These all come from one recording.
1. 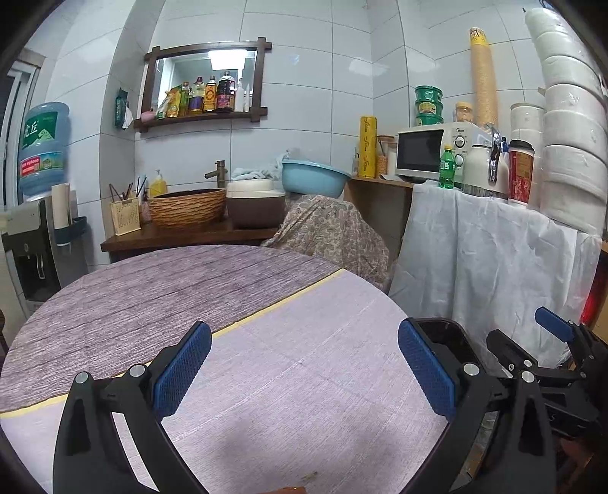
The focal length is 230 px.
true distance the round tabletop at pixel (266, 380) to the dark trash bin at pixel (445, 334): 58.8 cm
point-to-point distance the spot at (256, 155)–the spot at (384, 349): 120.7 cm
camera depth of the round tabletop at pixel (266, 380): 23.9 cm
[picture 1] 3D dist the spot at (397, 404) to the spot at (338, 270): 35.8 cm
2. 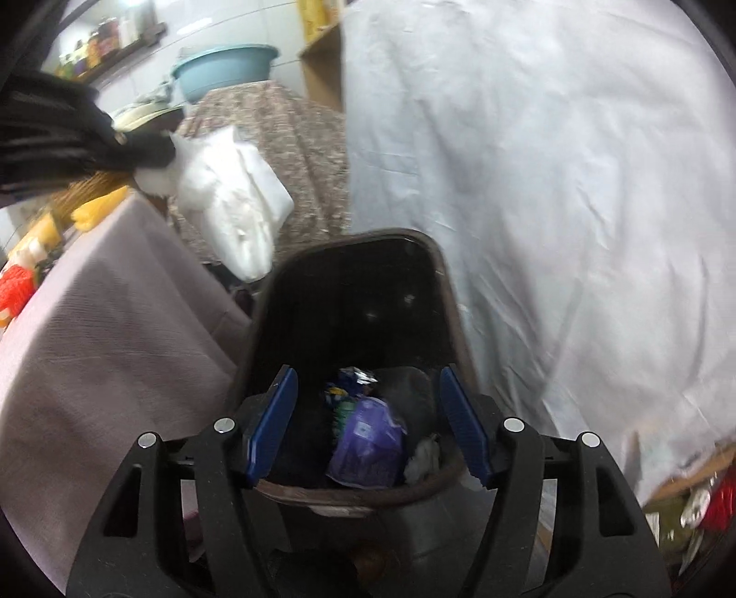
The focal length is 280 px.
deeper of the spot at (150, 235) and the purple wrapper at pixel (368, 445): the purple wrapper at pixel (368, 445)
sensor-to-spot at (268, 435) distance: 7.7 cm
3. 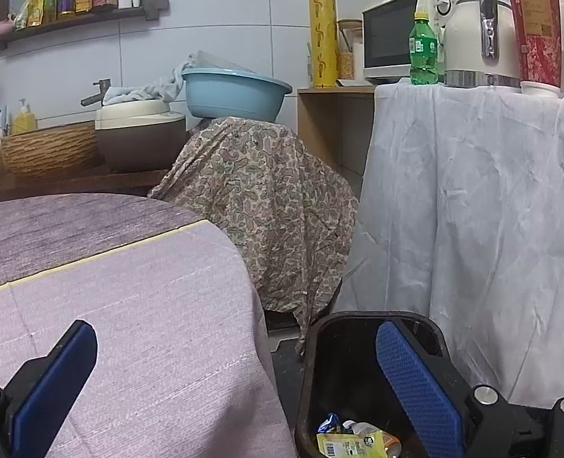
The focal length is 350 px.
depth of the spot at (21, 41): 96.2 cm
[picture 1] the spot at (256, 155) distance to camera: 121.0 cm
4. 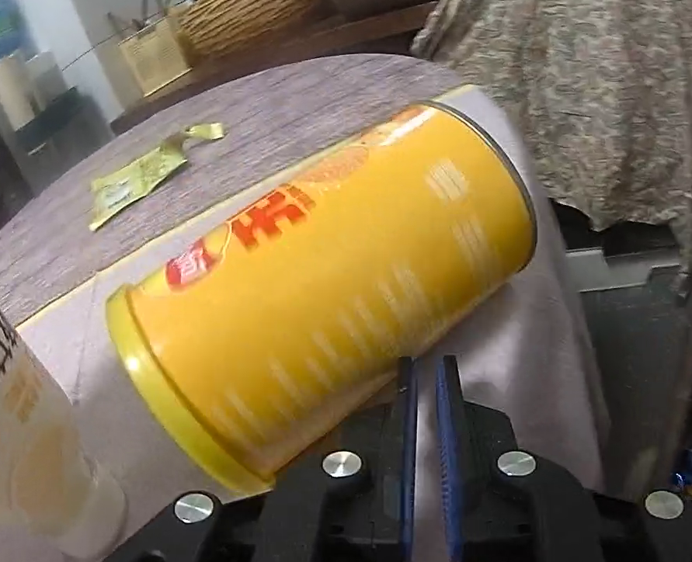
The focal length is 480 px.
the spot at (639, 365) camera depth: 78.6 cm
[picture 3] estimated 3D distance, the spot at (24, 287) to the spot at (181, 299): 18.9 cm
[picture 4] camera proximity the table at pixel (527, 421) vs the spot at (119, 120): the table at pixel (527, 421)
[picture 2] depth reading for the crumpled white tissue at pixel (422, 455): 39.1 cm
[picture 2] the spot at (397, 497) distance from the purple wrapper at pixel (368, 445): 25.9 cm
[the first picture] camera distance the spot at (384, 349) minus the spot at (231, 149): -86.5 cm
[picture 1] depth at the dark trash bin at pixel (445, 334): 58.3 cm
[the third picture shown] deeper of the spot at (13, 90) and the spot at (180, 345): the spot at (13, 90)
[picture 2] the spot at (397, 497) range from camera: 14.7 cm
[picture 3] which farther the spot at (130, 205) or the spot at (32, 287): the spot at (130, 205)
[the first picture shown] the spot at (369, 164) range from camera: 118.2 cm
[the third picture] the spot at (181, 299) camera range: 31.6 cm
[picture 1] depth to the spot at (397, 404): 20.4 cm
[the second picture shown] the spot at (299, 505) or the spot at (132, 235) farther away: the spot at (132, 235)
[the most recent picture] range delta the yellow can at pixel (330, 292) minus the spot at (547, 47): -50.2 cm
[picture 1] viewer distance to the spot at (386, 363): 26.7 cm
